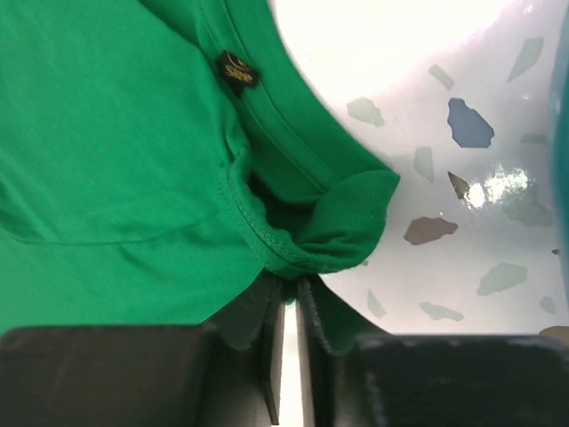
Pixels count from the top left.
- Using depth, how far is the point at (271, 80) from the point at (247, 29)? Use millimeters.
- about 22mm
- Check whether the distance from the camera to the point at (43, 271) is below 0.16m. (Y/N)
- N
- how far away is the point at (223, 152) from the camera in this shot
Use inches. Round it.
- about 6in
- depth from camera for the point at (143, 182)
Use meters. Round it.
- about 0.18m
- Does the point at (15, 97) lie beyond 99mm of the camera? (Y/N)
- Y
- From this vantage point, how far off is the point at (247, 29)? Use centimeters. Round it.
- about 15cm
